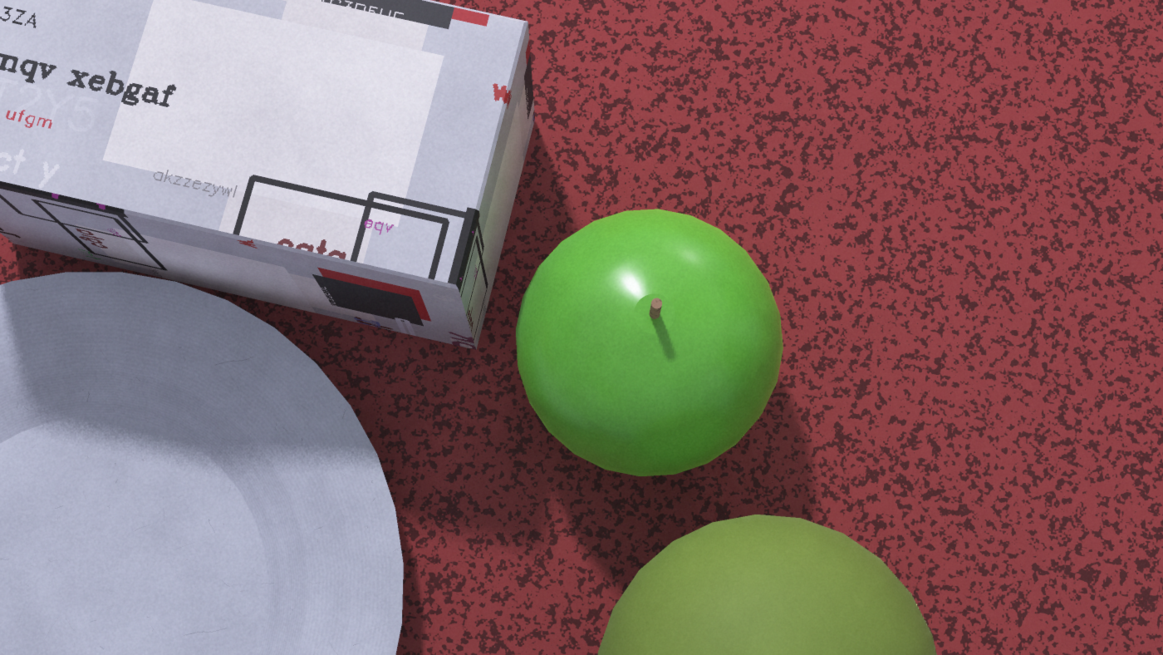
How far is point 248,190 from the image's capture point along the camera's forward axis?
1.197ft

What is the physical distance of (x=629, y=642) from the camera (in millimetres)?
351

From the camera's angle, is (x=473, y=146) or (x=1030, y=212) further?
(x=1030, y=212)

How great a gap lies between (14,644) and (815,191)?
0.805 feet

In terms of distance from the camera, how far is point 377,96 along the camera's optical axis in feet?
1.214

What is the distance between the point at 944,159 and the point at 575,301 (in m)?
0.131

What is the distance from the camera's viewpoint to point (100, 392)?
41.5cm

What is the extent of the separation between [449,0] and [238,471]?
14.7 centimetres

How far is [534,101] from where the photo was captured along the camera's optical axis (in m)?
0.441

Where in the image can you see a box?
(272, 148)

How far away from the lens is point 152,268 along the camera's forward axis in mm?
420

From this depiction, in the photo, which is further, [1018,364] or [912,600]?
[1018,364]

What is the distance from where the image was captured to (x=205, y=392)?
1.351 feet

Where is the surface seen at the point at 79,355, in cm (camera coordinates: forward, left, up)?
(41.3, 13.3, -0.7)

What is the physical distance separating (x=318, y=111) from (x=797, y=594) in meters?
0.157

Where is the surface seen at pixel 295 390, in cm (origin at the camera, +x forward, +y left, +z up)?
(40.8, 7.5, -1.6)

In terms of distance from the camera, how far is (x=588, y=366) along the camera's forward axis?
1.201 feet

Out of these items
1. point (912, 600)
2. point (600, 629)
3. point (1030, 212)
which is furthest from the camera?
point (1030, 212)
